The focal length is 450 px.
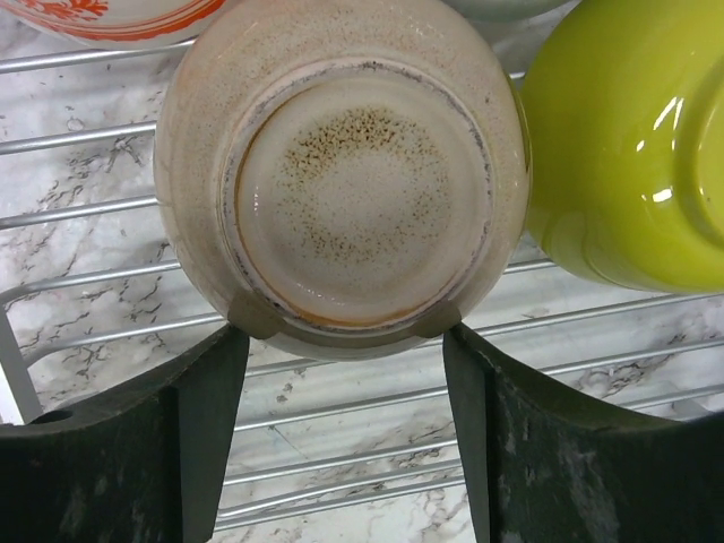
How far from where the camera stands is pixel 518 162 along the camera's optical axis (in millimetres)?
110

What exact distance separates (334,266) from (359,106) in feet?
0.121

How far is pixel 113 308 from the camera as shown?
203 millimetres

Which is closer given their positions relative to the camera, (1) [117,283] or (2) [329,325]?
(2) [329,325]

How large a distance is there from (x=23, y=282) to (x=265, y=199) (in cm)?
16.2

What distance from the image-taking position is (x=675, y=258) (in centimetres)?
12.7

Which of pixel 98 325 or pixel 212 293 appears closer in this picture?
pixel 212 293

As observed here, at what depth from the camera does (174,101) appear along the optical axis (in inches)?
3.89

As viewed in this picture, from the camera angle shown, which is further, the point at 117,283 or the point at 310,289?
the point at 117,283

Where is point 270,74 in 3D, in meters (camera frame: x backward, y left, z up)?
(-0.094, 0.020, 0.043)

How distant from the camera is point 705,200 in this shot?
4.48 inches

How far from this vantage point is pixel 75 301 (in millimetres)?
201

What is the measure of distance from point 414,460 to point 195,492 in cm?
17.0

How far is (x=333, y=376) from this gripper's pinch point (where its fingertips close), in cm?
8.3

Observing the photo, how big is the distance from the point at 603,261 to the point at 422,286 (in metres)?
0.073

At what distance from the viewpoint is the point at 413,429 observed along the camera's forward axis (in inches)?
9.43

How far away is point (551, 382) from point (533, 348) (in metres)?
0.151

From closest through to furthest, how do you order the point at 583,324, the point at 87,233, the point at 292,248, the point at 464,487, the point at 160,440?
the point at 160,440, the point at 292,248, the point at 87,233, the point at 583,324, the point at 464,487

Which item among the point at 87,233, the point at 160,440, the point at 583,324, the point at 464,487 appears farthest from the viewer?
the point at 464,487

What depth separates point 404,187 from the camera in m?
0.104

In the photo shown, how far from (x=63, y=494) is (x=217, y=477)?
0.061 m

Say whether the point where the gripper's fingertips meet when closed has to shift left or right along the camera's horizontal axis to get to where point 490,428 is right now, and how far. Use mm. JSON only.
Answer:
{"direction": "right", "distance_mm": 32}

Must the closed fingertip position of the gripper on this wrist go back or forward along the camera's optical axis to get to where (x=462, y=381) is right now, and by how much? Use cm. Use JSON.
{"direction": "back", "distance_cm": 2.8}

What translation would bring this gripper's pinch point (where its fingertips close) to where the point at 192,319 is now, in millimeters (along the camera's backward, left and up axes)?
(-59, 75, -2)

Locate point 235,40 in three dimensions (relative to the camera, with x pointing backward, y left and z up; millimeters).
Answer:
(-93, 27, 50)

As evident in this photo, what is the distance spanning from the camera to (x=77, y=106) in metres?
0.179

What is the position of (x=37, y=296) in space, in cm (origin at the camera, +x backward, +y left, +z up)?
(-19.9, 14.8, -1.0)
